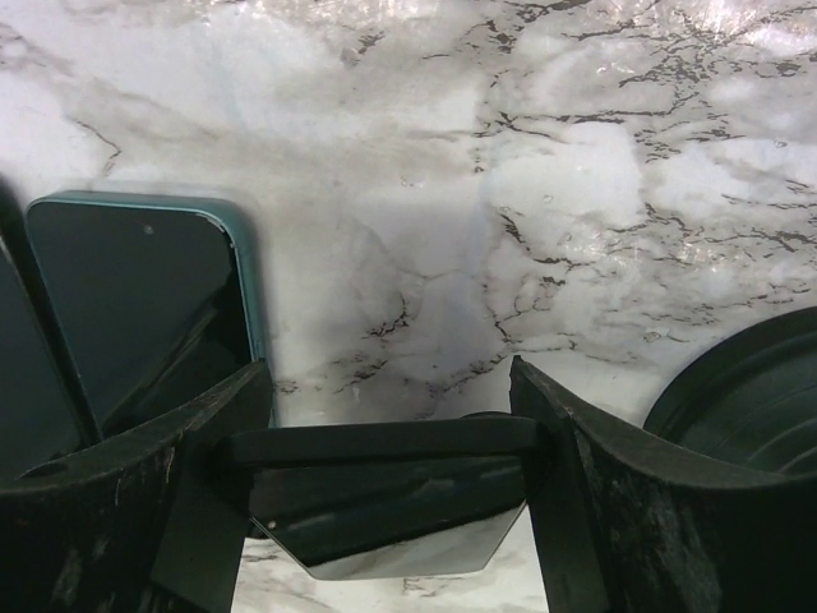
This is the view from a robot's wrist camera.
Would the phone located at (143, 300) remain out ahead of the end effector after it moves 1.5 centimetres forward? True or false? True.
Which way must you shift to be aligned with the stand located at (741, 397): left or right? Right.
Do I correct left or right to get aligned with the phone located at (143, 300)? Left.
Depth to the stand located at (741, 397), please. 14.9 centimetres.
